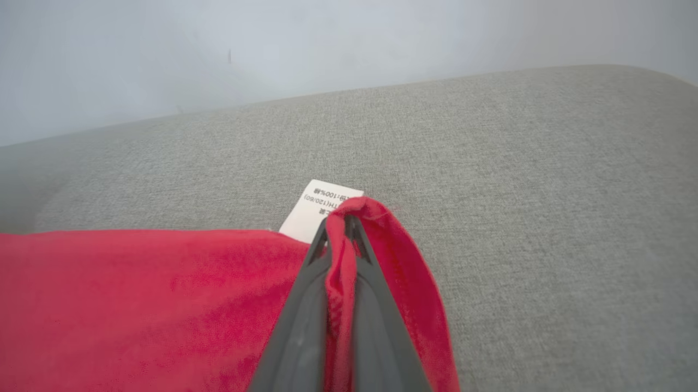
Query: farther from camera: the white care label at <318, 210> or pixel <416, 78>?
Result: pixel <416, 78>
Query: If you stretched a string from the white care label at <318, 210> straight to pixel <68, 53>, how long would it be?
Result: 48.3 centimeters
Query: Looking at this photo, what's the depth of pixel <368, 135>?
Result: 19.4 centimeters
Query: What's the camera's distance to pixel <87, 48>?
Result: 34.7 centimeters
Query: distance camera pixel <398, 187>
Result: 15.5 centimeters
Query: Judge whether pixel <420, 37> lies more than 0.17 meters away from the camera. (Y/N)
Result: Y
